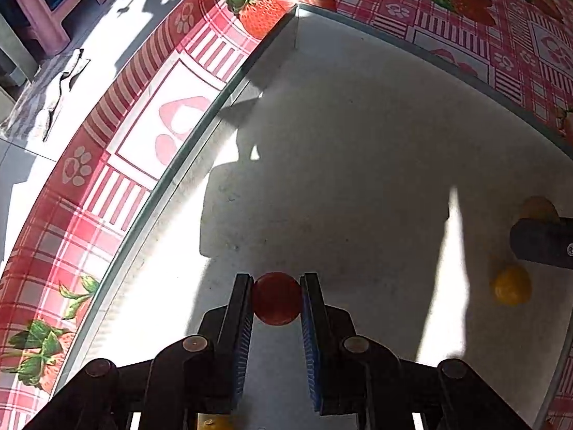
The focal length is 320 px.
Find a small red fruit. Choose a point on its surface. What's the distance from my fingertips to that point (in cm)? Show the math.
Where the fingertips would meet: at (276, 284), depth ~ 13.1 cm
Small red fruit: at (276, 298), depth ~ 12.2 cm
Forward = object depth - fingertip depth = 12.2 - 13.1 = -0.9 cm
Right of the fingertips ~ 0.0 cm
Down from the fingertips ~ 0.4 cm
Distance = sqrt(forward**2 + right**2 + down**2) = sqrt((-0.9)**2 + 0.0**2 + 0.4**2) = 1.0 cm
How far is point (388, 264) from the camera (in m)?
0.143
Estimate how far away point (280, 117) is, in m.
0.170
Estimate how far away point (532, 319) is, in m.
0.130
